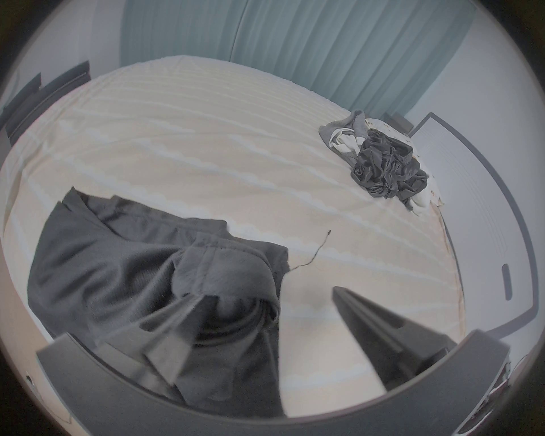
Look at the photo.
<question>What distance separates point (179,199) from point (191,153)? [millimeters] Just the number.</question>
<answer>82</answer>
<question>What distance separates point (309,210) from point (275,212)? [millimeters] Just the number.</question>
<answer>55</answer>
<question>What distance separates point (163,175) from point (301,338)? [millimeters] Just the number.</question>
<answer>246</answer>
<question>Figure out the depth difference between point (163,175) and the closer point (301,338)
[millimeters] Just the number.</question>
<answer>30</answer>
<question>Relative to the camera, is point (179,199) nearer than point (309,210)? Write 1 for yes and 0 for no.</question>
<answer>1</answer>
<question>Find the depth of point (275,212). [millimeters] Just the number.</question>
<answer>186</answer>
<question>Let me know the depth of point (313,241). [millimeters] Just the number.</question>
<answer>186</answer>
